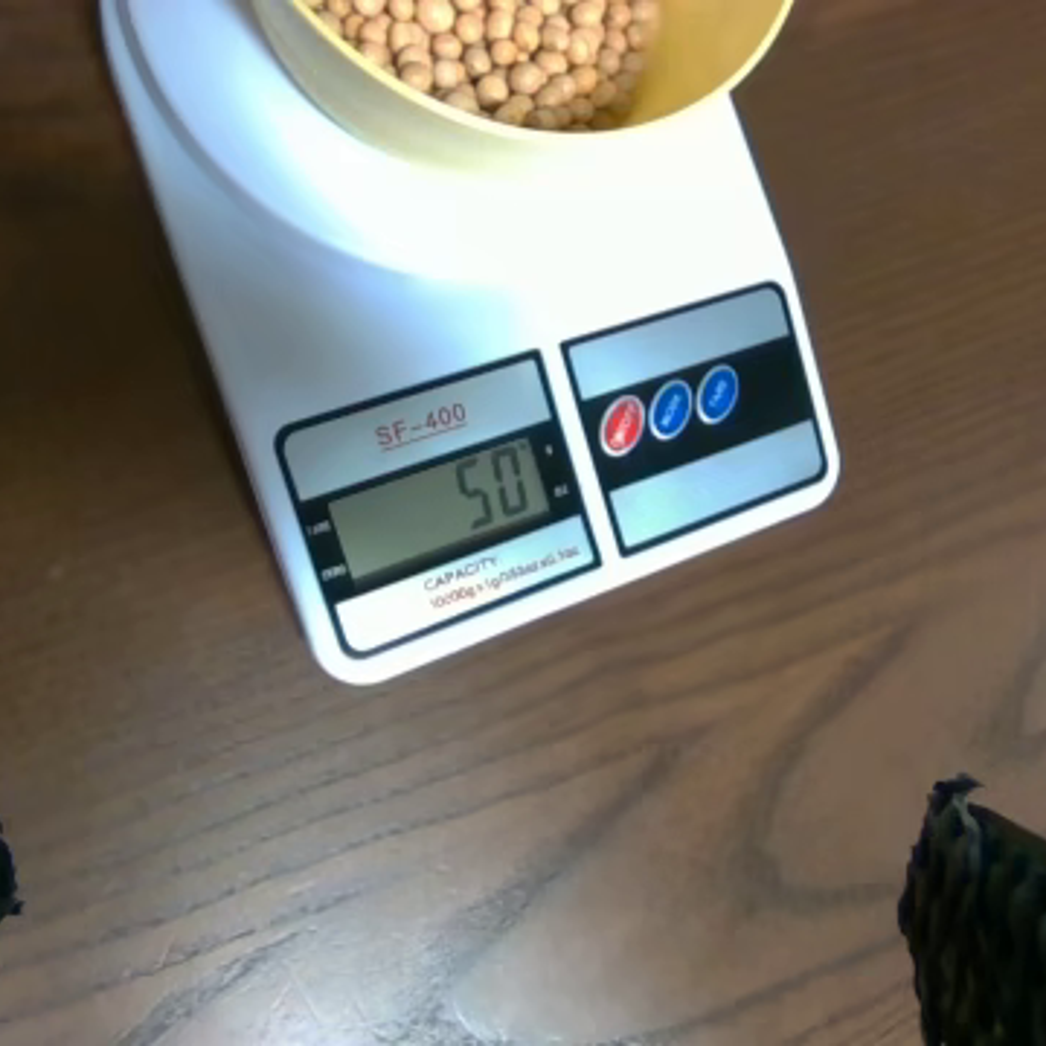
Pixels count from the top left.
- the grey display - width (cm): 1.8
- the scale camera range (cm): 22.5
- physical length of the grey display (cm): 5.0
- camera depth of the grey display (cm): 22.2
